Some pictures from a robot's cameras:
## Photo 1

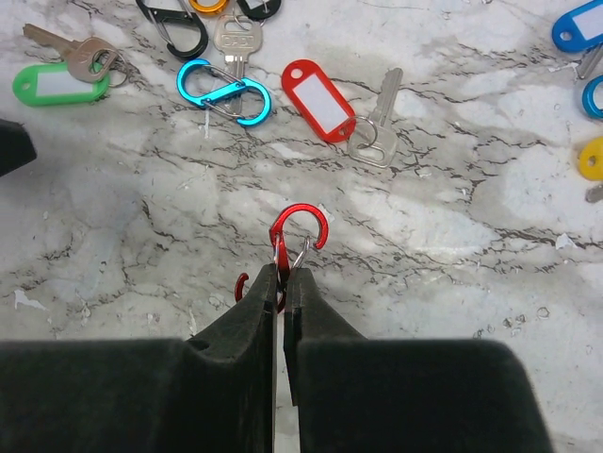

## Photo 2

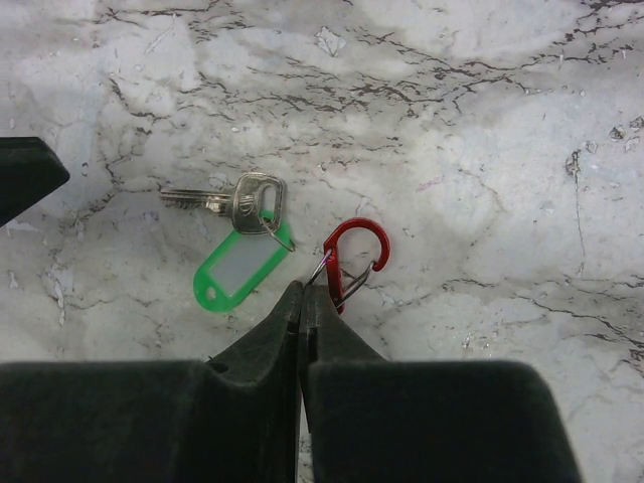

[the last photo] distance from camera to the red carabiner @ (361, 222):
15.1 cm.
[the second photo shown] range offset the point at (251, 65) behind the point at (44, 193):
5.3 cm.
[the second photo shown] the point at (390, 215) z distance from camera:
15.0 cm.
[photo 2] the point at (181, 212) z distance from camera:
16.3 cm.
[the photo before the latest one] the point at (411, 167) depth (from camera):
18.9 cm.
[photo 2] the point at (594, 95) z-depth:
13.6 cm.
